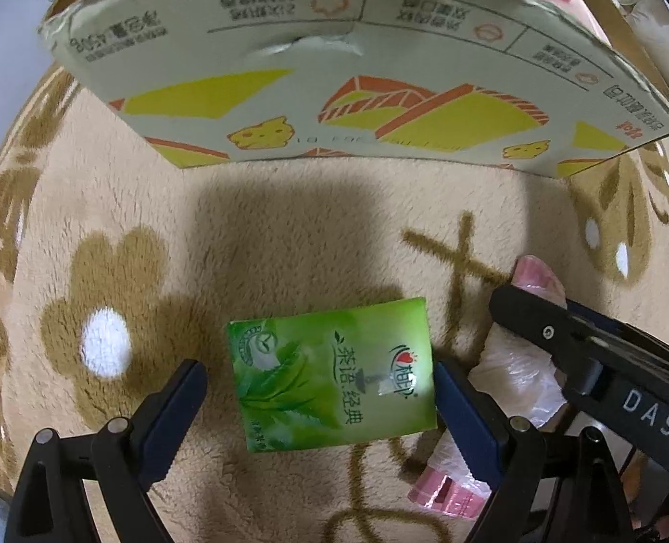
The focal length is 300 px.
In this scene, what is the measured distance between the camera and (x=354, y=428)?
0.10 metres

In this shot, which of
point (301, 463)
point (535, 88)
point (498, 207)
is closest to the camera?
point (535, 88)

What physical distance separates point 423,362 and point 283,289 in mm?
66

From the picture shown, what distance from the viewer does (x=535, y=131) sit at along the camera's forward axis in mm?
97

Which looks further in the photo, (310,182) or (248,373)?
(310,182)

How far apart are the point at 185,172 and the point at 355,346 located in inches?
4.54

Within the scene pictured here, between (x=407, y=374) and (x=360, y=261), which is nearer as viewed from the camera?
(x=407, y=374)

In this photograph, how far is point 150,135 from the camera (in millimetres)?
90

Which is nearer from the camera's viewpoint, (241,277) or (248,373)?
(248,373)

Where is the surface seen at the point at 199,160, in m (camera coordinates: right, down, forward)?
(-0.063, -0.053, 0.122)

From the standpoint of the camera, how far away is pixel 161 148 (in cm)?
10.3

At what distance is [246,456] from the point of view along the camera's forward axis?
0.374ft

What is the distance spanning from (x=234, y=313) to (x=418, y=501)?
121 mm

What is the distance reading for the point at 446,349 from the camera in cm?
13.0

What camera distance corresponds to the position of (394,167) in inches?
5.48

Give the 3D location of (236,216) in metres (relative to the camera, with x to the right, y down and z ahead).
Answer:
(-0.045, -0.025, 0.130)

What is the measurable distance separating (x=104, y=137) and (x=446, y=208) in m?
0.20

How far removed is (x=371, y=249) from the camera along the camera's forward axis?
13.3 centimetres

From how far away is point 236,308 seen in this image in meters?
0.12

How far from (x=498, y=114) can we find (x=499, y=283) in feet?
0.28

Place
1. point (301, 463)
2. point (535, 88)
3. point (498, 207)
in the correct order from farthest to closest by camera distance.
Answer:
point (498, 207) → point (301, 463) → point (535, 88)

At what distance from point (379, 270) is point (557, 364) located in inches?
3.45

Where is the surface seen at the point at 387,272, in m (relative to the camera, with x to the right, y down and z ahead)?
(0.024, 0.000, 0.133)
